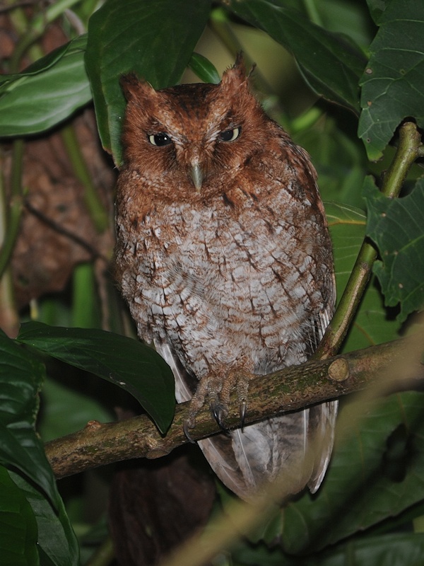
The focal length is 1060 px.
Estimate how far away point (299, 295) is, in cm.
57.9
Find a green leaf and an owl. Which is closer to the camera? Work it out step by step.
Green leaf: pixel (111, 363), depth ≈ 45.2 cm
Owl: pixel (228, 266), depth ≈ 56.4 cm
Comparison: 45.2 < 56.4
Answer: green leaf
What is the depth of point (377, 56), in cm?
46.5
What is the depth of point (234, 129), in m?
0.564
